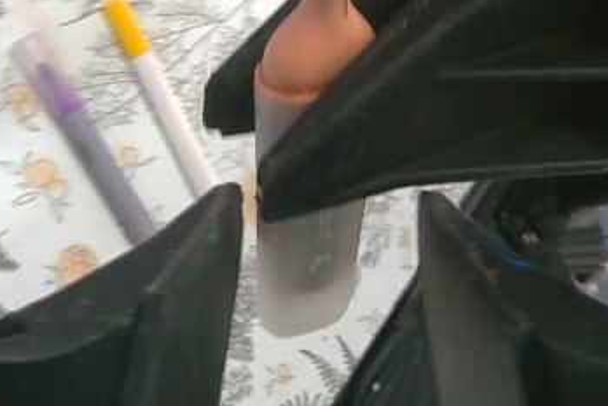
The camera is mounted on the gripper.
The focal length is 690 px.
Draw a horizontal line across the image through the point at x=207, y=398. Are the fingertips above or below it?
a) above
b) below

a) above

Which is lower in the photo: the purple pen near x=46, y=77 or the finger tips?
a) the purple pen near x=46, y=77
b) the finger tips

b) the finger tips

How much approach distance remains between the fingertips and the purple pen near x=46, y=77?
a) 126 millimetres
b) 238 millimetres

a) 126 millimetres

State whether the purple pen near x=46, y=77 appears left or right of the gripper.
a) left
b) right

a) left

